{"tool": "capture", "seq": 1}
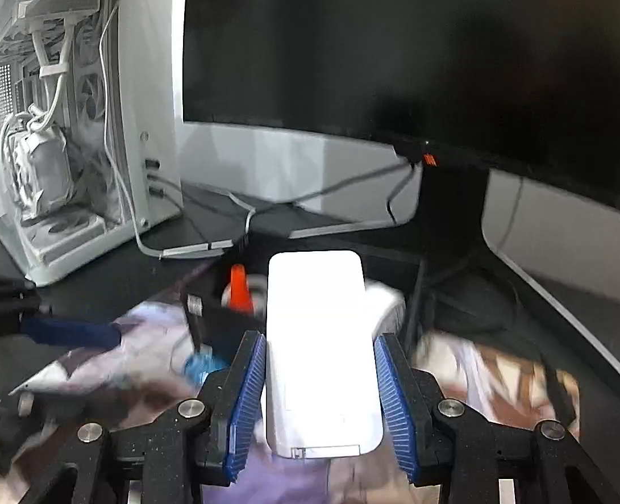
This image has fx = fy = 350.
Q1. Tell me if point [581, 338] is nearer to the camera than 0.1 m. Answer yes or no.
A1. no

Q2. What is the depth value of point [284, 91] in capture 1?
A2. 0.314 m

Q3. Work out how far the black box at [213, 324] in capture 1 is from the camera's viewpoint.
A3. 0.255 m

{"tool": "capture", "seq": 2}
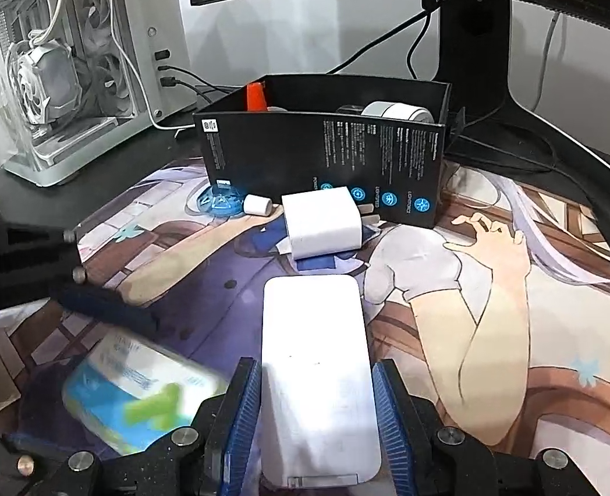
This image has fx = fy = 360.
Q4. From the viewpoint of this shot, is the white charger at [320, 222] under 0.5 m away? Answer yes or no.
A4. yes

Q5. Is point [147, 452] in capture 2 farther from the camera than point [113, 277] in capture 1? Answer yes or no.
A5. no

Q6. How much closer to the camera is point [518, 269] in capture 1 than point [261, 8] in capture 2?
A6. 0.292 m

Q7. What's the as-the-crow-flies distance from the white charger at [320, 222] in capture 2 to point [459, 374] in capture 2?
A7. 0.110 m

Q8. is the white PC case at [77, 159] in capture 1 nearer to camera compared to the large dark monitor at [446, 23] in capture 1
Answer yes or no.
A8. no

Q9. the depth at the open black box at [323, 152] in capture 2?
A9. 0.223 m

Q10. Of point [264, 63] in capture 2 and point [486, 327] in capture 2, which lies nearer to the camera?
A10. point [486, 327] in capture 2

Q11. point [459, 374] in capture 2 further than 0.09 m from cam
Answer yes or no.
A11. yes

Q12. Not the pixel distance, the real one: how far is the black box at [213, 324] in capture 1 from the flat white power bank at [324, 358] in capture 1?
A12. 0.158 m

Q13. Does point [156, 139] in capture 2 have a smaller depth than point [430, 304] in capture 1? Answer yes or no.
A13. no

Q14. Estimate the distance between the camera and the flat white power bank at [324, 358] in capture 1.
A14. 0.119 m

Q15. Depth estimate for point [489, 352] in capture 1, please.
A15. 0.292 m

